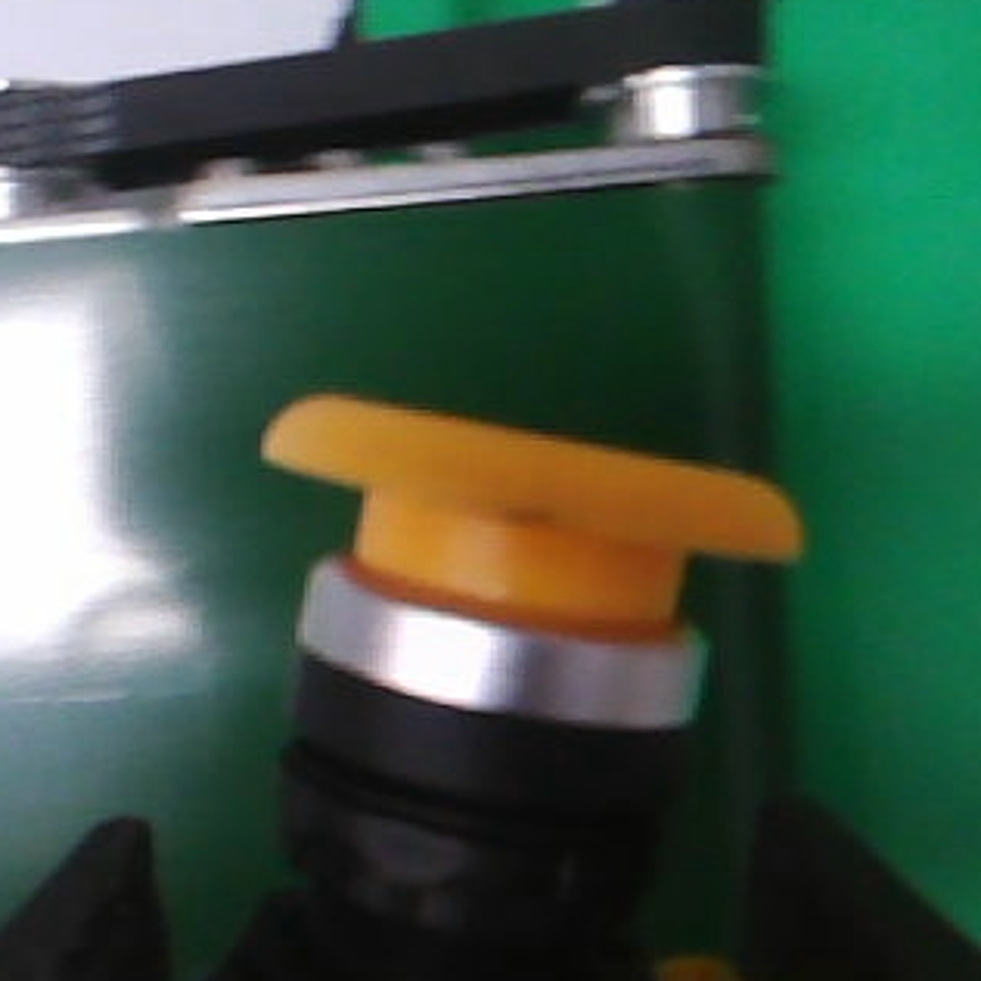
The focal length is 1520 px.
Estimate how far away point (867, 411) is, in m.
0.263
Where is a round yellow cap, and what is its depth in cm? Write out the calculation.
Position in the image: (495, 519)
Edges: (508, 619), (544, 436)
Span in pixels = √((544 − 508)² + (619 − 436)²) = 187 px
Real span ≈ 1.3 cm
Depth = focal length × real span ÷ span in pixels = 1520 × 1.3 ÷ 187 = 10.6 cm
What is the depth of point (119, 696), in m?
0.197
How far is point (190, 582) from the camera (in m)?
0.198
